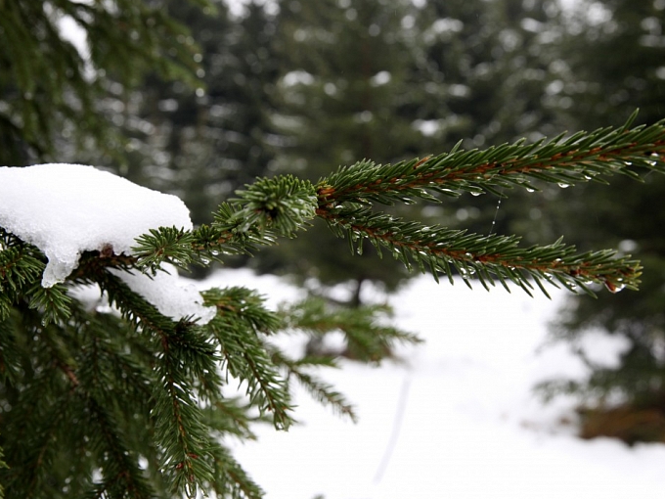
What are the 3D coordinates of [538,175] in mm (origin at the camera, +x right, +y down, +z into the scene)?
(272, -98, 594)

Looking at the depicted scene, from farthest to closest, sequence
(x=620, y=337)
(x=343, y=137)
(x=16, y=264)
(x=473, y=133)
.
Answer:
(x=473, y=133)
(x=343, y=137)
(x=620, y=337)
(x=16, y=264)

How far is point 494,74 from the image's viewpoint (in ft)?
44.1

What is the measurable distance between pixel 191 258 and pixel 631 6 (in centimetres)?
729

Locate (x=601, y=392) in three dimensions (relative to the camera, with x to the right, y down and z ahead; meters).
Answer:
(3.34, 1.78, 5.61)

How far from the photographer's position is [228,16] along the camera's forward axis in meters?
19.5

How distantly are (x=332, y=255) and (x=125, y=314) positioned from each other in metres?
7.86

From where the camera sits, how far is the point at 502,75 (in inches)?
531

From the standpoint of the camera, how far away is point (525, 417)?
245 inches

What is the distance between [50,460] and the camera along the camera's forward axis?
3.01ft

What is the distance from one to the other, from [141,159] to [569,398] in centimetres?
1151

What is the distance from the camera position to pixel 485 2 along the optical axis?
1571 cm

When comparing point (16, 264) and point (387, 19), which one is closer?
point (16, 264)

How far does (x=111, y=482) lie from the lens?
32.7 inches

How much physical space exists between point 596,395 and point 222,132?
51.4ft

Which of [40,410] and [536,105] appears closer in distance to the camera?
[40,410]

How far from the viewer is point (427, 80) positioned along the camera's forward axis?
44.9 ft

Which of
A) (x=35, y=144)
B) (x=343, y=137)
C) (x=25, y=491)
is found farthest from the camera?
(x=343, y=137)

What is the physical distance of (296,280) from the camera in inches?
354

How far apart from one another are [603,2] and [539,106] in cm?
1046

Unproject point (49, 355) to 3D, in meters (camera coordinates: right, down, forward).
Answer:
(-0.64, 0.24, 1.02)

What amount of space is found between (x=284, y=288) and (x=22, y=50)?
10.2 meters

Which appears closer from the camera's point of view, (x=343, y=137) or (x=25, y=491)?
(x=25, y=491)
